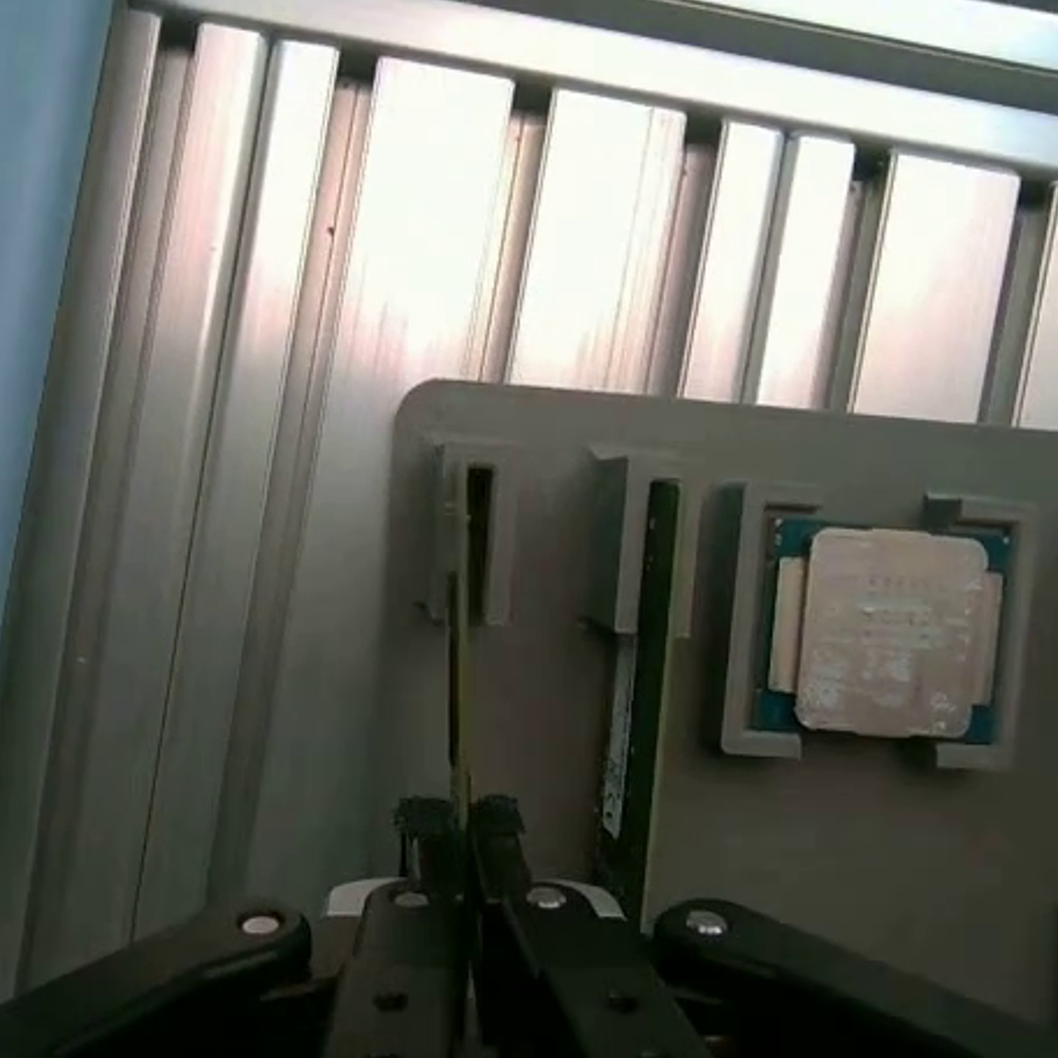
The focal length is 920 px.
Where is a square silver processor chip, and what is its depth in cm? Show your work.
Pixel: (889, 634)
Edges: (889, 735), (907, 529)
Apparent span = √((907 - 889)² + (735 - 529)²) = 207 px
Actual span ≈ 4.3 cm
Depth = focal length × actual span / apparent span = 920 × 4.3 / 207 = 19.1 cm
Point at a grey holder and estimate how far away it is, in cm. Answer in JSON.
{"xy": [827, 885], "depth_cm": 20.4}
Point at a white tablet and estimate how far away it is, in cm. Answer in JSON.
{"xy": [15, 421], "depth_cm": 16.9}
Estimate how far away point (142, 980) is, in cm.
8.6
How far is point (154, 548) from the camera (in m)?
0.204
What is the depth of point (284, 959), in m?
0.093
